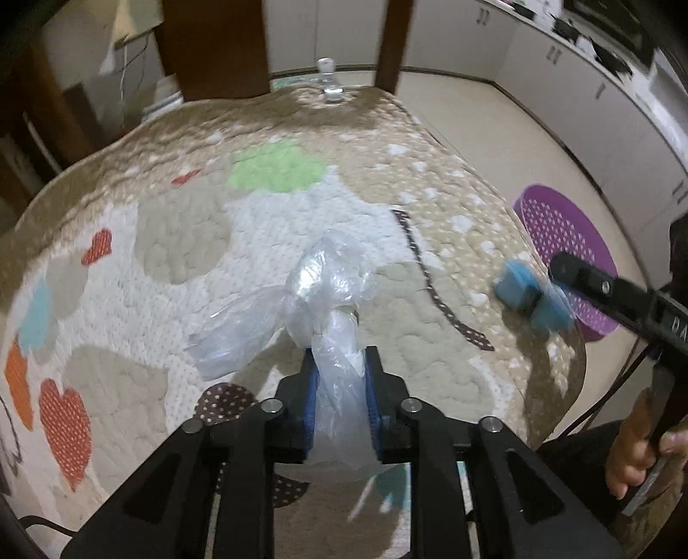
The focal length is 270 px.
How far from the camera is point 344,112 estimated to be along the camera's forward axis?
0.826 feet

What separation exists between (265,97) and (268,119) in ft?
0.09

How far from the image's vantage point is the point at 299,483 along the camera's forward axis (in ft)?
0.37

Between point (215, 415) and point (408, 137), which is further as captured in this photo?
point (408, 137)

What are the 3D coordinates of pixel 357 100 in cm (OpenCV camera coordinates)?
(1.8, -22.5, 26.3)

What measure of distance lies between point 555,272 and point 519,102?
2271 millimetres

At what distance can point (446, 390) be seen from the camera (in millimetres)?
140

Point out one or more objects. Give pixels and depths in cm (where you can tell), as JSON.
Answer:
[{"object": "crumpled clear plastic bag", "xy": [318, 297]}, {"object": "quilted chair cushion", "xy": [181, 224], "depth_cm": 17.8}]

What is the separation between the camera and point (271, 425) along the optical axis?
71 mm

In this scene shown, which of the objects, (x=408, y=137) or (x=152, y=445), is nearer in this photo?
(x=152, y=445)

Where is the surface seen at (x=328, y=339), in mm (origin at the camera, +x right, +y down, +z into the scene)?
(-6, 23, 110)

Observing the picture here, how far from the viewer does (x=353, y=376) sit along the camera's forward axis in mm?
102

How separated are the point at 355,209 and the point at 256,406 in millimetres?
153

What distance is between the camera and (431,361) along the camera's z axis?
148mm

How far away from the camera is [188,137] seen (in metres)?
0.21

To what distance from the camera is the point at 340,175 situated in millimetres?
204

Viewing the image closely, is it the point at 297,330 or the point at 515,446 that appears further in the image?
the point at 297,330

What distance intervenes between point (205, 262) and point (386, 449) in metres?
0.16
